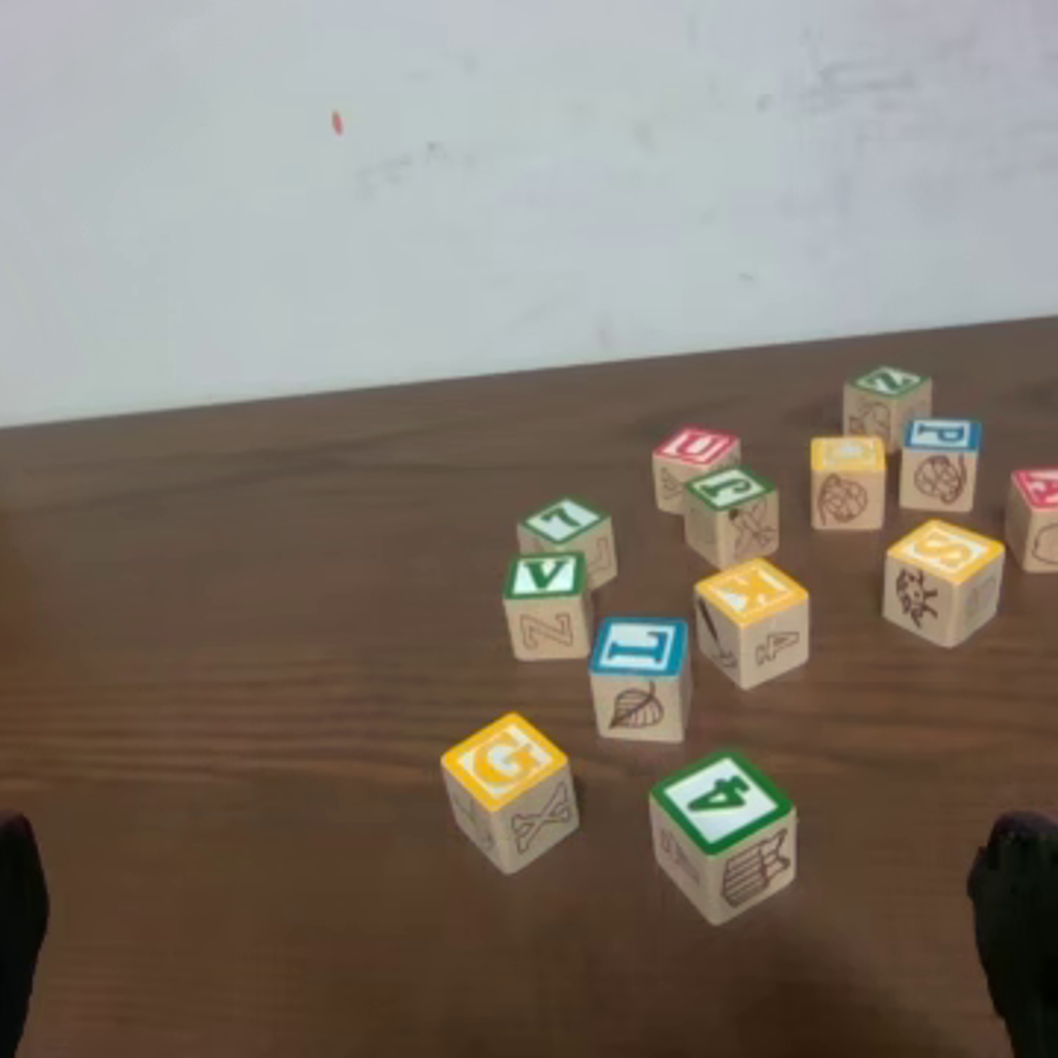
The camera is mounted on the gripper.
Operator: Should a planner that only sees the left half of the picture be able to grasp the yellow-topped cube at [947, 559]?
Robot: no
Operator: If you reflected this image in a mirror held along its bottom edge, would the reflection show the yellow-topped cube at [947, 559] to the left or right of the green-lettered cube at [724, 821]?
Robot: right
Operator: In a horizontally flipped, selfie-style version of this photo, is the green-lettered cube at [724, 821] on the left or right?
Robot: left
